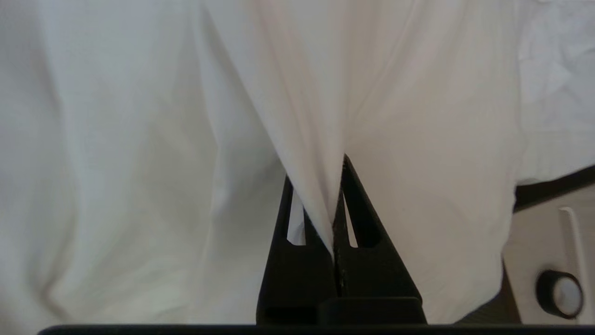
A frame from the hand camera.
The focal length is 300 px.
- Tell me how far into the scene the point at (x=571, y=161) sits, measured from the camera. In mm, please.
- The point at (x=571, y=161) sits about 389 millimetres away.
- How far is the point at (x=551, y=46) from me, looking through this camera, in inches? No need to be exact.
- I'd estimate 13 inches.
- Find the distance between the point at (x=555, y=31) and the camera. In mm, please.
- It's 314 millimetres away.
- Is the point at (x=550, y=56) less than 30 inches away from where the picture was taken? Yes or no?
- Yes.
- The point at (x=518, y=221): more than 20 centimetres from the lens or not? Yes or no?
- Yes.
